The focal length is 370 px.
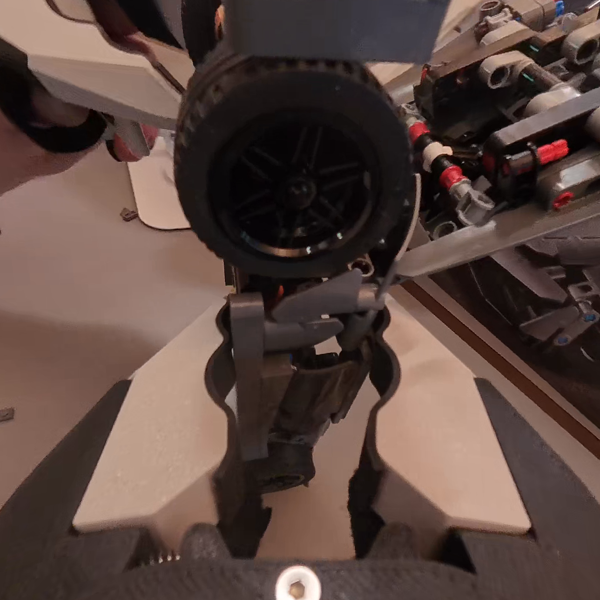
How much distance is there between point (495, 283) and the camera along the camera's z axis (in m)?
0.369

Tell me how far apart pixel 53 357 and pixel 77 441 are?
0.861 ft

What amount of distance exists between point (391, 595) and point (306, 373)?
0.220ft

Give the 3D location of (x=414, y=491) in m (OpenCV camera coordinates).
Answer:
(0.020, 0.034, 0.063)

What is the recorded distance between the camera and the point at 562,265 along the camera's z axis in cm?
31.2

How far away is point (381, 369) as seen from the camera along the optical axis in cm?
10.4

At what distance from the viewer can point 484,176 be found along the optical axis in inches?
4.09

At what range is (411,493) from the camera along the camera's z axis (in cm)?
6.3

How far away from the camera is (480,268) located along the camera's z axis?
379 mm

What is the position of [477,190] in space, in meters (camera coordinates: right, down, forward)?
(0.048, -0.028, 0.103)

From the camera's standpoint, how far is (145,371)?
0.302 feet

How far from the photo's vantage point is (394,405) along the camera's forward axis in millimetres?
82

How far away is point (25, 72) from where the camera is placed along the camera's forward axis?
14.2 cm

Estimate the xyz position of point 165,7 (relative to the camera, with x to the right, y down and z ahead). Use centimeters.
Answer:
(-6.1, -13.2, 18.7)
